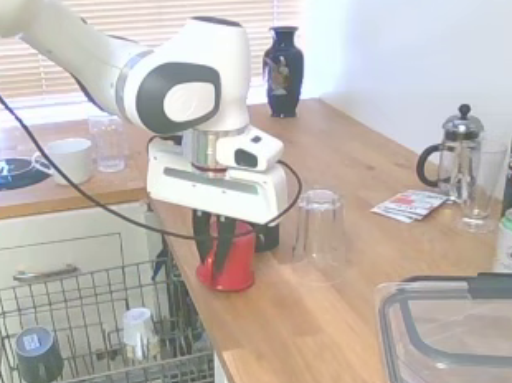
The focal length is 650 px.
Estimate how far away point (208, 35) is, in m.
0.75
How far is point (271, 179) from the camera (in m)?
0.80
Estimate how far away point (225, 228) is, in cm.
88.0
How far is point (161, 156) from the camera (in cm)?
87.8
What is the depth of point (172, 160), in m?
0.87
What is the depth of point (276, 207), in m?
0.82
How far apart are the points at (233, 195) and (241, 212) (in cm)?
2.4
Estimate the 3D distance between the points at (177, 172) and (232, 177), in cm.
8.2
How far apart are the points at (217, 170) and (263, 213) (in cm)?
8.1
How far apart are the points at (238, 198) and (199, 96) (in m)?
0.16
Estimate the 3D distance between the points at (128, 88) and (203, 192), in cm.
19.9
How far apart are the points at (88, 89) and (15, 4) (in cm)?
22.1
